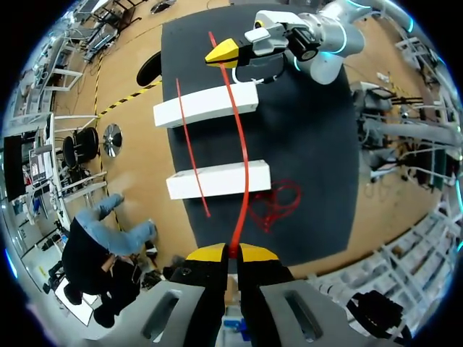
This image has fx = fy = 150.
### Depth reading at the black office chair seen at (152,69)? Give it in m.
0.547 m.

